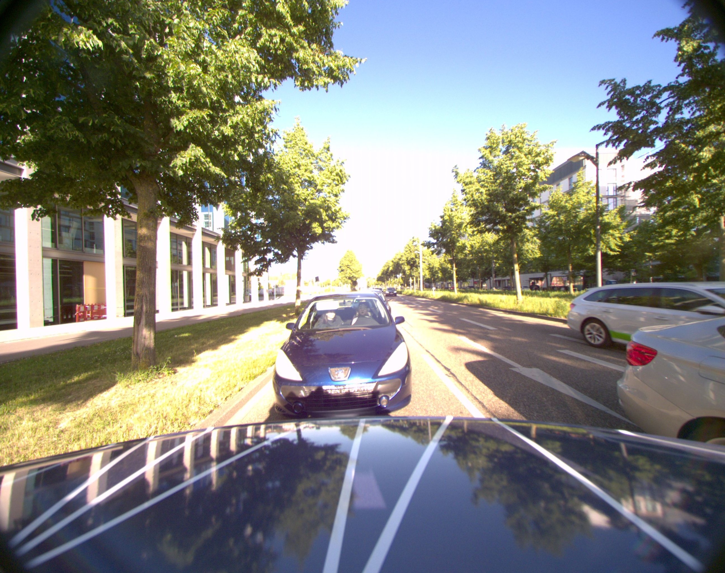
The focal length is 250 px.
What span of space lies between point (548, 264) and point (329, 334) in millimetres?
49892

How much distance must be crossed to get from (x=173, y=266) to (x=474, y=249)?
41.5 m

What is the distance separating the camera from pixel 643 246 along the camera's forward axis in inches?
1042

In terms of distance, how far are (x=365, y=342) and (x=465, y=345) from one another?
466 cm

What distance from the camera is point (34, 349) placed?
25.7 feet

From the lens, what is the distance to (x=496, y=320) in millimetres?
11386

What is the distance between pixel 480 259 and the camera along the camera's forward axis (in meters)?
41.5

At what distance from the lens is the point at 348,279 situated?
149 feet

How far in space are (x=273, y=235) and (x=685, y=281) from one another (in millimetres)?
68780

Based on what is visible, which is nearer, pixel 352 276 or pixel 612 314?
pixel 612 314

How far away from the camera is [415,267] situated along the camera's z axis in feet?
141

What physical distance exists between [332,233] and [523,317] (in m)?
10.6

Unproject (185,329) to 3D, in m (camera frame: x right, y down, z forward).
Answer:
(-7.86, 1.77, 11.23)

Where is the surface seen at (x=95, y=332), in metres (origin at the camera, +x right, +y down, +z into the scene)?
(-11.36, 1.83, 10.76)

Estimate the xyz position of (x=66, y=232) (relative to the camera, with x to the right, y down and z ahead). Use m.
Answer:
(-19.47, -3.70, 16.65)

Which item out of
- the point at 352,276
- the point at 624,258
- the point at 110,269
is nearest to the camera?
the point at 110,269

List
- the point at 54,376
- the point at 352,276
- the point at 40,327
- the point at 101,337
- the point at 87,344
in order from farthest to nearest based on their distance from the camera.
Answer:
the point at 352,276, the point at 40,327, the point at 101,337, the point at 87,344, the point at 54,376

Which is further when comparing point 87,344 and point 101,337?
point 101,337

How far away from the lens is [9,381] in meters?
5.05

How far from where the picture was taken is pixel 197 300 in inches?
875

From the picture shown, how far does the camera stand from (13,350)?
764 centimetres

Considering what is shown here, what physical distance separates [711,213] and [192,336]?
27.7 meters
